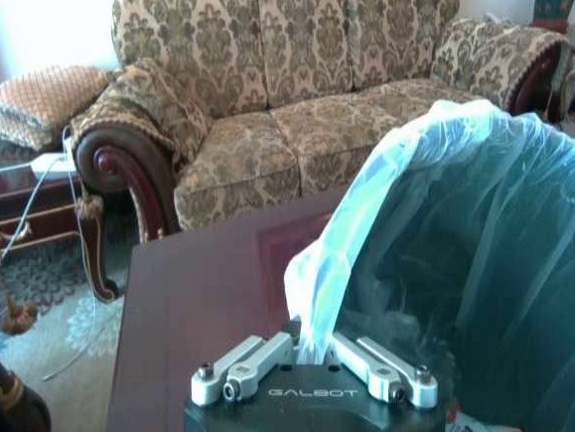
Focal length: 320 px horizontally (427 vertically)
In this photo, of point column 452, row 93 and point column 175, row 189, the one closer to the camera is point column 175, row 189.
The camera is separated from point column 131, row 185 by 1.25 m.
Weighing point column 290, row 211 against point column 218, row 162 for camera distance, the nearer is point column 290, row 211.
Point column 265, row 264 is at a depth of 0.81 m.
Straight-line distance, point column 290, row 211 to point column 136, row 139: 0.66 m.
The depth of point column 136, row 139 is 1.22 m.
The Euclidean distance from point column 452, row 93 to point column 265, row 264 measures 1.42 m.
